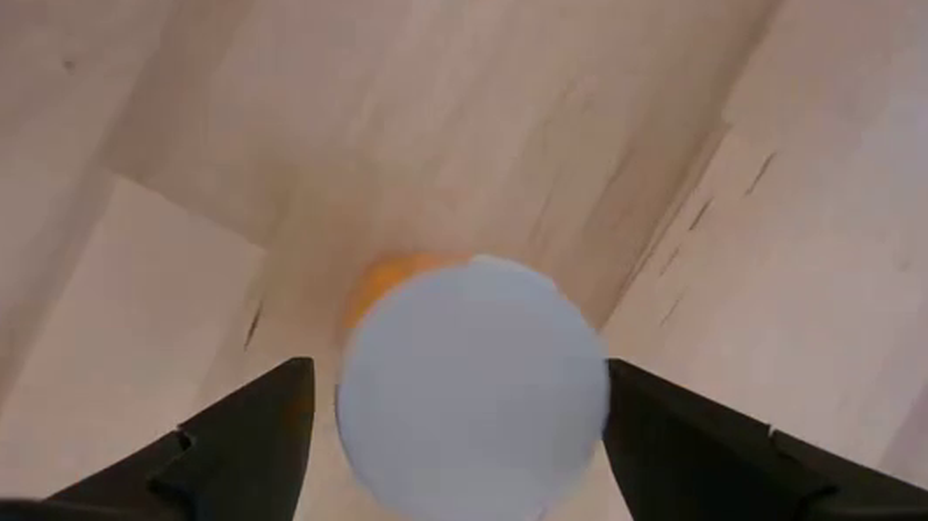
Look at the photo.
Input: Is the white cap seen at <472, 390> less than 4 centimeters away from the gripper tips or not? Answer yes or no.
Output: yes
